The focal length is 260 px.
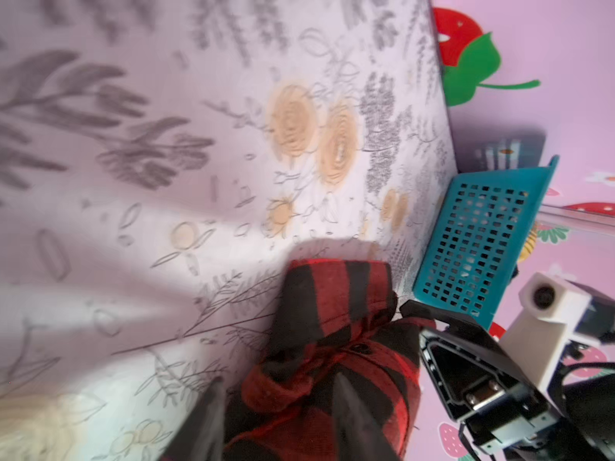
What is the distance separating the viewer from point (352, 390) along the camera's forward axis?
0.276 feet

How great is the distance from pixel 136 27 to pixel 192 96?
1.8 cm

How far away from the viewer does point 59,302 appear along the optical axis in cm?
5.8

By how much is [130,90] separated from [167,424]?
0.111 m

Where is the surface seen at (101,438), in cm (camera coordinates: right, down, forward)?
(-6.7, 6.4, 7.6)

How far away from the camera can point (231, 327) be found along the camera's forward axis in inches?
4.36

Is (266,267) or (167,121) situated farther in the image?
(266,267)

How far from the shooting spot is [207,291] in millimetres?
95

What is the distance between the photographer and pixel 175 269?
0.268ft

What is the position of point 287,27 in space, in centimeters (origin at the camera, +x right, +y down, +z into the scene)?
(-0.8, -6.7, 9.2)

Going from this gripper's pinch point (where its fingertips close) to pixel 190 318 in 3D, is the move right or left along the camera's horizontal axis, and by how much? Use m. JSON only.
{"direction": "left", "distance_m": 0.034}

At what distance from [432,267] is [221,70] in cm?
41.0

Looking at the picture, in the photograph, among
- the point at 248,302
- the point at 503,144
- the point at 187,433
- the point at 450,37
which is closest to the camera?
the point at 187,433

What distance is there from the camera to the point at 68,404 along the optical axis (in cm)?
6.6

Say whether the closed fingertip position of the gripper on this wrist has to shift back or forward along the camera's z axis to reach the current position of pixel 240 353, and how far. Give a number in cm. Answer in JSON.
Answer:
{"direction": "forward", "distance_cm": 2.8}

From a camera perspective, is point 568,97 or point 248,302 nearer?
point 248,302

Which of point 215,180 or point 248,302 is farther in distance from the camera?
point 248,302

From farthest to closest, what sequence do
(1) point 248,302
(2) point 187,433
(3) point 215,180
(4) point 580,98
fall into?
(4) point 580,98, (1) point 248,302, (3) point 215,180, (2) point 187,433

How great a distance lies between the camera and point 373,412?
14.3cm

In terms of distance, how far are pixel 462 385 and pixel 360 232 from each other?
15.3 cm

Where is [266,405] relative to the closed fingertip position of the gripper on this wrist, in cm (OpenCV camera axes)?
(-0.9, 2.3, 2.4)

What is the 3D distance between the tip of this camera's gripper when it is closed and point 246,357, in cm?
3.9

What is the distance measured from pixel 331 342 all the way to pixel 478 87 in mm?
294

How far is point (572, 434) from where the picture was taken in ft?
0.725

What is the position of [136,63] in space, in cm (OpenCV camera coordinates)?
(-4.1, -3.8, 5.9)

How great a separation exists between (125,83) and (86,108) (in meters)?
0.011

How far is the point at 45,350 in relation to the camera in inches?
2.29
